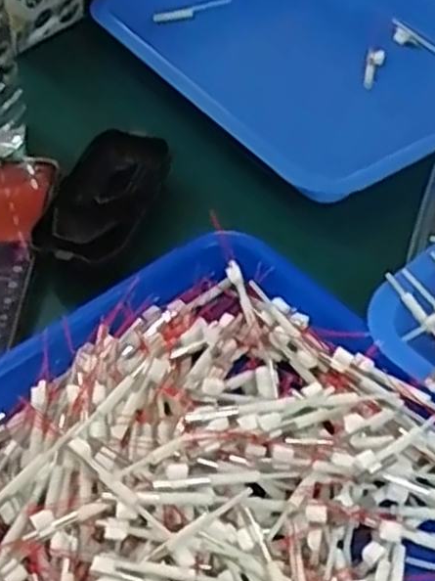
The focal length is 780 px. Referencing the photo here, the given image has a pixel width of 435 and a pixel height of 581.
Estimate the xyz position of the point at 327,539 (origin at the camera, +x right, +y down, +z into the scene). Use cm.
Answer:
(4.5, 10.2, 31.5)

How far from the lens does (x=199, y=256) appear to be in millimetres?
414

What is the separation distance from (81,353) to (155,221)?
0.115 m

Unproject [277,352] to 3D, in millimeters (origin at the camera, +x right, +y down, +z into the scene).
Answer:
(30, 32, 394)

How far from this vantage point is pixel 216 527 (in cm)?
30.3

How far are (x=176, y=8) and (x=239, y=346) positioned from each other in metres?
0.344

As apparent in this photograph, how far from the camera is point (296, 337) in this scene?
1.265ft

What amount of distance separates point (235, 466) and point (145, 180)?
20.3 cm

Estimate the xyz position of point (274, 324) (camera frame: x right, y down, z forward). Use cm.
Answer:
(2.8, 1.8, 39.4)

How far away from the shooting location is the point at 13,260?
1.432 feet

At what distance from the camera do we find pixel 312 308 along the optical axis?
39.9cm

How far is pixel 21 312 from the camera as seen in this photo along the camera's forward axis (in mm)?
420

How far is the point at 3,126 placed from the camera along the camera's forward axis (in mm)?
502

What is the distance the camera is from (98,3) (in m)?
0.600

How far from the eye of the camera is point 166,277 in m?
0.405

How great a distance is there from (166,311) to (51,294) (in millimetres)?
71

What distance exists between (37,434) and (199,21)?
40.5cm
